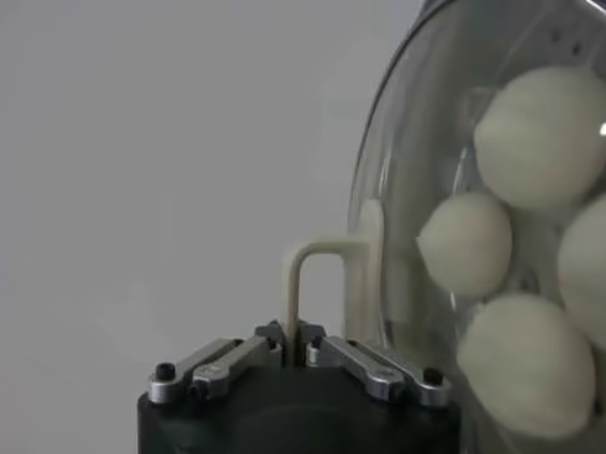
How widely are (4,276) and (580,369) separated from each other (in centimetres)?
63.0

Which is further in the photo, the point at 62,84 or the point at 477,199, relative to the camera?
the point at 62,84

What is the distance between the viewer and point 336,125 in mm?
575

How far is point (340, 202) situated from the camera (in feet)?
1.889

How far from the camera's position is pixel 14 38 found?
52.2cm

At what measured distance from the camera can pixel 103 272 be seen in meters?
0.539

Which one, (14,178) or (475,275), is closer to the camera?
(475,275)

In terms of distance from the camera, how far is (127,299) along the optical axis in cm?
54.3

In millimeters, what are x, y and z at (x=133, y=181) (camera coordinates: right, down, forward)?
(-234, -62, 544)

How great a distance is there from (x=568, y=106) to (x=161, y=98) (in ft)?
1.594

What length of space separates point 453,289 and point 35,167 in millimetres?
543

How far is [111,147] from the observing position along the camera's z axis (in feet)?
1.773

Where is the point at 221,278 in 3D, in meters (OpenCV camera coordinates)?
(-0.114, 0.071, 0.558)

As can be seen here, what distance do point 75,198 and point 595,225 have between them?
0.564 m

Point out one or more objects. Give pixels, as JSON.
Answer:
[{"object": "glass cover", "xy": [419, 148]}]

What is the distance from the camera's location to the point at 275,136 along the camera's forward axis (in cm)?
56.6

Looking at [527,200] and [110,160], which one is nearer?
[527,200]

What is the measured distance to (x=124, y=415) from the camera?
0.542m
